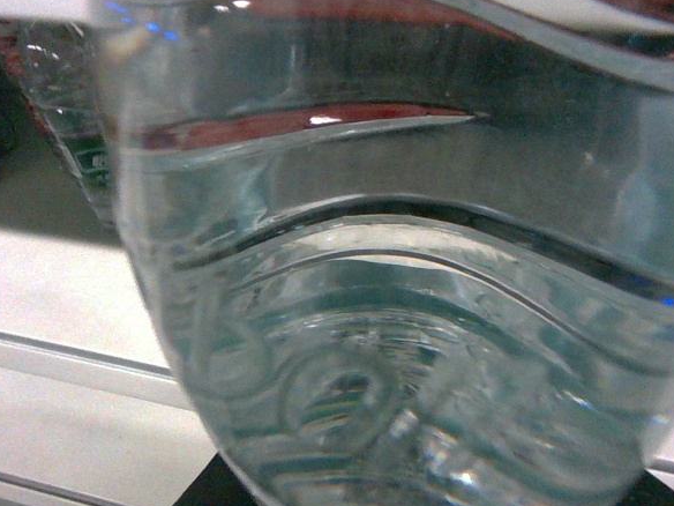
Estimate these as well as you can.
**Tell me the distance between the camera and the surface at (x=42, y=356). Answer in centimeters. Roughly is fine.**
Approx. 37 cm.

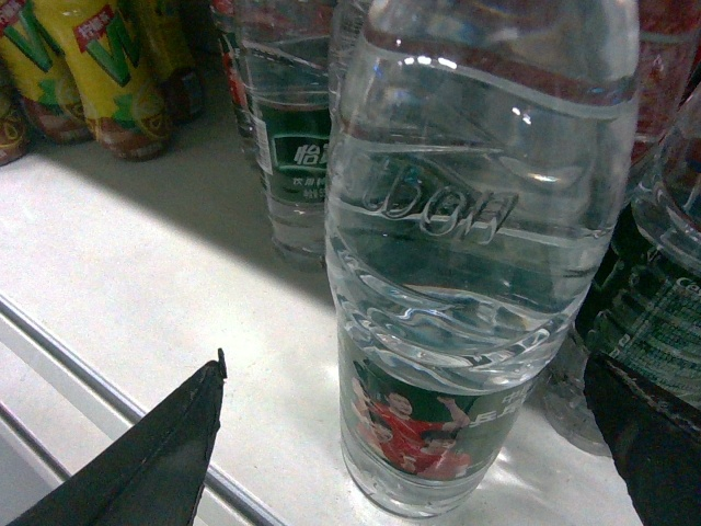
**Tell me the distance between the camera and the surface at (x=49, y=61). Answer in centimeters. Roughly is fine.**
Approx. 36 cm.

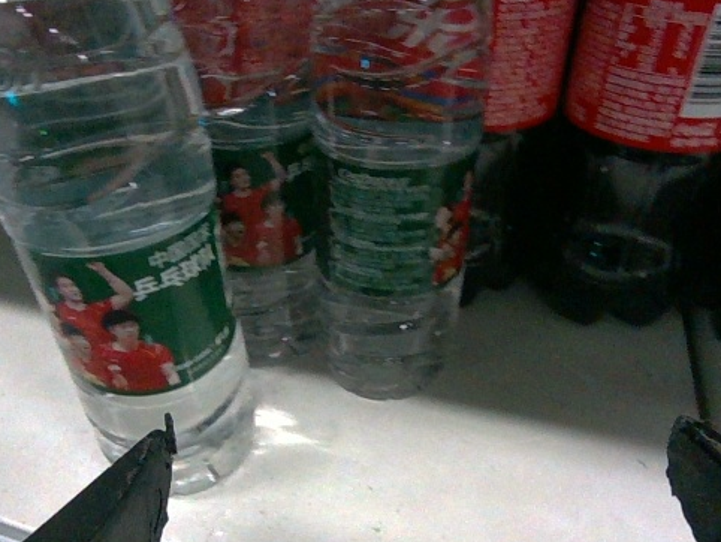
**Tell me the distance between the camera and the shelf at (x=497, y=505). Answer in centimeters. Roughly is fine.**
Approx. 23 cm.

